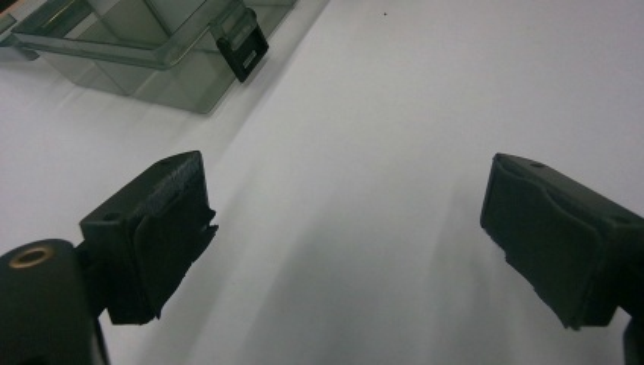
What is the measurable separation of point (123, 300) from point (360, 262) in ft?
0.235

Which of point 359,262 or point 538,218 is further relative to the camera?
point 359,262

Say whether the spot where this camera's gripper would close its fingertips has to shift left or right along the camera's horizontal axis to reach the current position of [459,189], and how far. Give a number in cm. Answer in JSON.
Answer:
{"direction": "right", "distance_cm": 4.0}

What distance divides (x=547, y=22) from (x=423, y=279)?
0.450 ft

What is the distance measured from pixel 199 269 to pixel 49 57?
0.170 m

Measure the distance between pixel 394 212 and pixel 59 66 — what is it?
21.8 centimetres

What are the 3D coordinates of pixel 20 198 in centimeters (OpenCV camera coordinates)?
(-16.1, 0.8, 17.4)

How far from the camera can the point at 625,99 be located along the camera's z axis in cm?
12.3

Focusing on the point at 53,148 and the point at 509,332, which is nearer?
the point at 509,332

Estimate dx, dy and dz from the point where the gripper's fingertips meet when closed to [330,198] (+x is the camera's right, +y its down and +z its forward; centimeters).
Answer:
(-0.7, 0.4, 1.9)

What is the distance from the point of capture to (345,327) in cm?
10.4

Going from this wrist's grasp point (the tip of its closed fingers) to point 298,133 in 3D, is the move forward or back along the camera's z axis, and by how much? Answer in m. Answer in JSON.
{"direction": "forward", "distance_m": 0.041}

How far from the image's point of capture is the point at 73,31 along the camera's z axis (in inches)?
8.39

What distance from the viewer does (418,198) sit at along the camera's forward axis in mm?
122

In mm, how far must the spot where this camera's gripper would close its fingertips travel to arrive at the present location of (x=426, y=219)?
30

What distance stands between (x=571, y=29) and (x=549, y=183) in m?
0.119

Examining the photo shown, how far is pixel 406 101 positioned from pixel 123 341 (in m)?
0.147

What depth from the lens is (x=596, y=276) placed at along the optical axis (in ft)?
0.200

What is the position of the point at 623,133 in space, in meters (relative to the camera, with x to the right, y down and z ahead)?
(0.107, -0.018, 0.117)

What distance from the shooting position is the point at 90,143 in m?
0.185

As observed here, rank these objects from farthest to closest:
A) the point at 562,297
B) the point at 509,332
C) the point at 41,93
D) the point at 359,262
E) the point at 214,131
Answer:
the point at 41,93, the point at 214,131, the point at 359,262, the point at 509,332, the point at 562,297

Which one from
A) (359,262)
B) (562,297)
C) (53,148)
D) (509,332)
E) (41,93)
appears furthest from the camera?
(41,93)

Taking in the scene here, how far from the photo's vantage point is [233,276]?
0.122 m

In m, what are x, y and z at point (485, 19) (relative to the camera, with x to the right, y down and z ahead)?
(0.082, -0.082, 0.164)

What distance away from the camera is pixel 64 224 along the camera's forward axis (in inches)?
6.16

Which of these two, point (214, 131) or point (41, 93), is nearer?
point (214, 131)

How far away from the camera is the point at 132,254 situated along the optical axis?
0.065 metres
